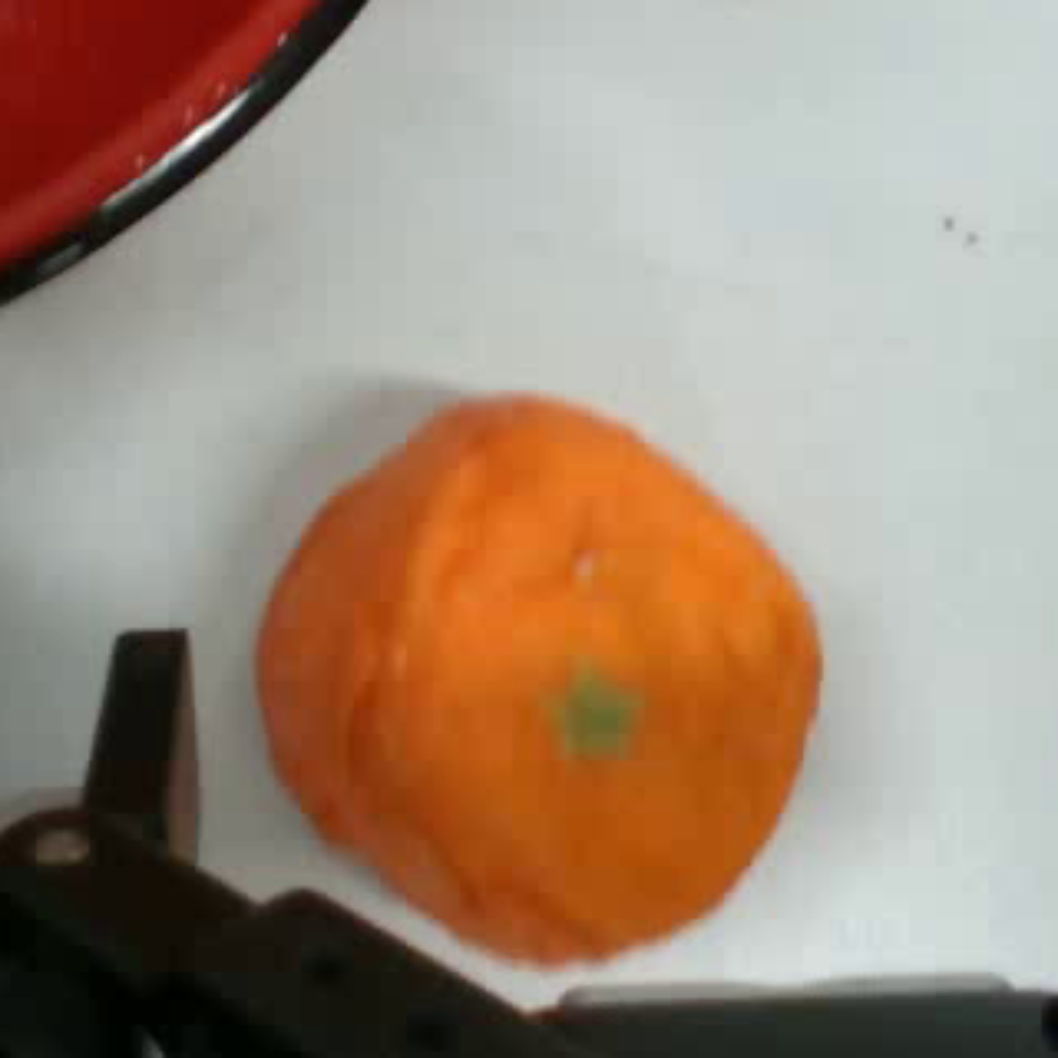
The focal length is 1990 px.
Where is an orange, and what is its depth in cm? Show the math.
Pixel: (540, 666)
Opposite edges: (322, 513), (758, 852)
Size in the image = √((758 − 322)² + (852 − 513)²) = 552 px
True size ≈ 6.4 cm
Distance = focal length × true size / size in the image = 1990 × 6.4 / 552 = 23.1 cm
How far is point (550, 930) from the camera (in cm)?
22.1
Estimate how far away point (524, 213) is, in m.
0.261
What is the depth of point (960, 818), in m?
0.259
